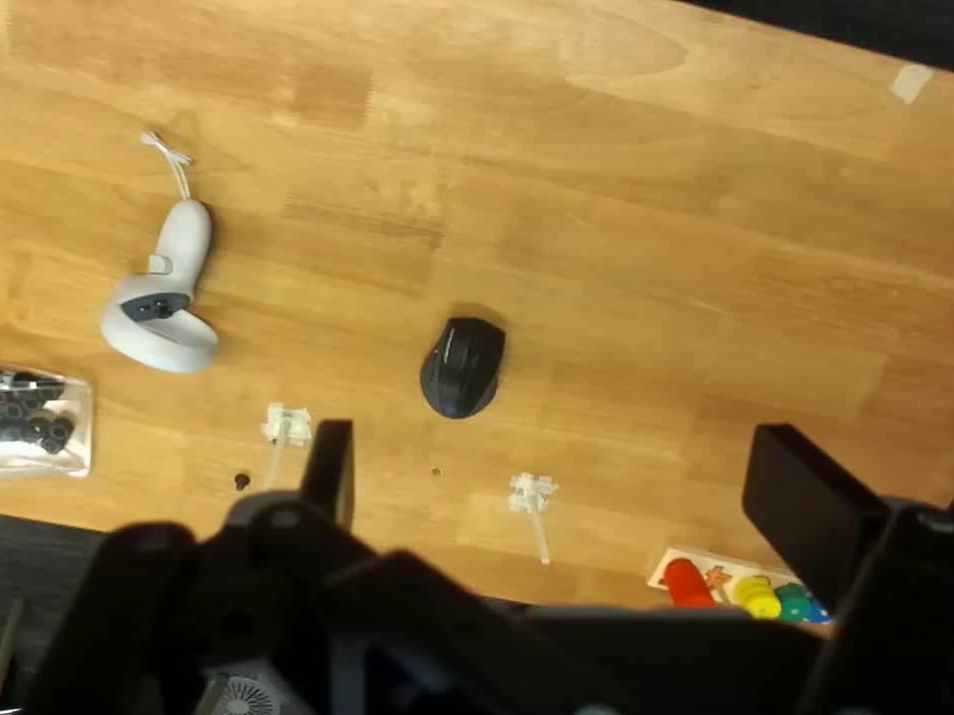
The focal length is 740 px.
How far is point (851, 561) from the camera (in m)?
0.126
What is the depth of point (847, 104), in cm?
56.9
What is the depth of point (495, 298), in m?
0.648
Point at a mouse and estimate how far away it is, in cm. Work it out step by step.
Position in the image: (465, 359)
Opposite edges: (451, 418), (470, 318)
Size in pixels = √((470 − 451)² + (418 − 318)²) = 102 px
Physical size ≈ 9.5 cm
Depth = focal length × physical size ÷ size in pixels = 740 × 9.5 ÷ 102 = 68.9 cm
